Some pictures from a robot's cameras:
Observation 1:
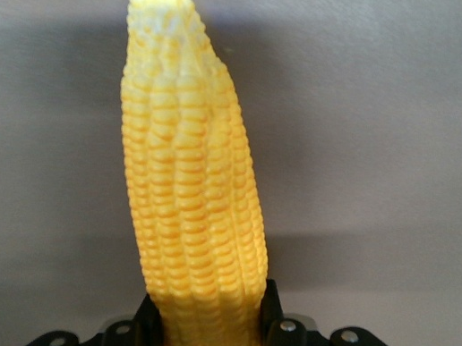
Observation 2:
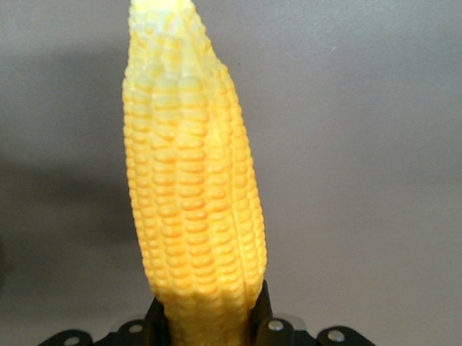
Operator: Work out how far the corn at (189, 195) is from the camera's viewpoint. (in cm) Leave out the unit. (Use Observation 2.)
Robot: 11.0
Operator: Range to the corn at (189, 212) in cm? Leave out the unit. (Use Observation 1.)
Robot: 11.0
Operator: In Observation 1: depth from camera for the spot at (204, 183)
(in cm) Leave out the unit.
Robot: 10.8
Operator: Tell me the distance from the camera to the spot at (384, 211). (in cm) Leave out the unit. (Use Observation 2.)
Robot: 34.1
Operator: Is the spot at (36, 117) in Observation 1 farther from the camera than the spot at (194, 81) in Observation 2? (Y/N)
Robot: Y
